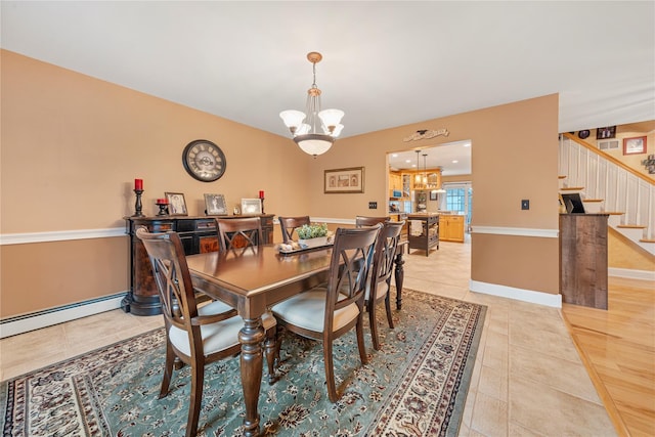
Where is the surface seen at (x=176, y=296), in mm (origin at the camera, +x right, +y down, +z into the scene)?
(-736, 379, 1166)

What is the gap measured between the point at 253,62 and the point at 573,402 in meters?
3.29

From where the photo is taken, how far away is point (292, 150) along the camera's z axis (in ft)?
15.0

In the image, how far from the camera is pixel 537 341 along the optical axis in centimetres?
198

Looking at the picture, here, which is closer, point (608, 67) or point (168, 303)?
point (168, 303)

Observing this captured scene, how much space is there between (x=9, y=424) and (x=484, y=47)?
12.6ft

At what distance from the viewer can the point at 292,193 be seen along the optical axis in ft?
15.2

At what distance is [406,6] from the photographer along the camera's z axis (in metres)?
1.56

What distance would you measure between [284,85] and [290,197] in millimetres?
2288

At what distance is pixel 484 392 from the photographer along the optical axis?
4.68 feet

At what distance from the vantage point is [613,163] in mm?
3742

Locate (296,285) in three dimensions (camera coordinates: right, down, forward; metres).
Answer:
(-0.17, 0.36, 1.30)

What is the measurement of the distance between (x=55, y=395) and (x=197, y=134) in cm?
283

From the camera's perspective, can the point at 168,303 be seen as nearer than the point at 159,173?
Yes

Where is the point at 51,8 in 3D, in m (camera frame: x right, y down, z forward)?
(-1.85, -1.41, 1.61)

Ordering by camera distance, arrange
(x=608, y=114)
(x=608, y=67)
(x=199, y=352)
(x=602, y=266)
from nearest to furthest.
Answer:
(x=199, y=352), (x=608, y=67), (x=602, y=266), (x=608, y=114)

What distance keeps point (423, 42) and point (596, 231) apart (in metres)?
2.83

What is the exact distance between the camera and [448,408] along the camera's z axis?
1.31 m

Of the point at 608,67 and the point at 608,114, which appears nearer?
the point at 608,67

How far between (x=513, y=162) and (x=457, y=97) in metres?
1.04

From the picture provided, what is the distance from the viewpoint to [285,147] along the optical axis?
4441 millimetres

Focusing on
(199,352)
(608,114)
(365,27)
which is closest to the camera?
(199,352)

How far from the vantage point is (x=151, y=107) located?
281 cm
